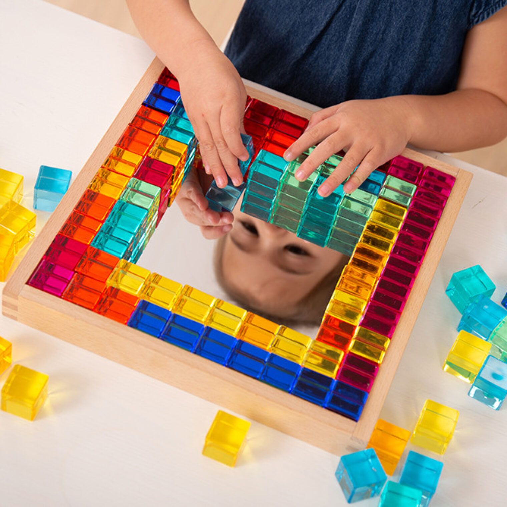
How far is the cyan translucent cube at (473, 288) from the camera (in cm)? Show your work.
Edges: (449, 299), (488, 276)
Real size: about 5.5 cm
Size in pixels = sqrt((488 - 449)^2 + (299 - 276)^2) = 45 px
Focal length: about 610 px
Distance = focal length * real size / size in pixels = 610 * 5.5 / 45 = 74.6 cm
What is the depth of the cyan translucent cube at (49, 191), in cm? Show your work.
Edges: (56, 168), (45, 211)
Real size: about 5.4 cm
Size in pixels = sqrt((56 - 45)^2 + (211 - 168)^2) = 44 px
Distance = focal length * real size / size in pixels = 610 * 5.4 / 44 = 74.9 cm
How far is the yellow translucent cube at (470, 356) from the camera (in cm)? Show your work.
Edges: (476, 336), (457, 377)
Real size: about 5.2 cm
Size in pixels = sqrt((476 - 457)^2 + (377 - 336)^2) = 45 px
Distance = focal length * real size / size in pixels = 610 * 5.2 / 45 = 70.5 cm
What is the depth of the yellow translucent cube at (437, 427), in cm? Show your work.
Edges: (444, 405), (426, 450)
Real size: about 5.2 cm
Size in pixels = sqrt((444 - 426)^2 + (450 - 405)^2) = 48 px
Distance = focal length * real size / size in pixels = 610 * 5.2 / 48 = 66.1 cm
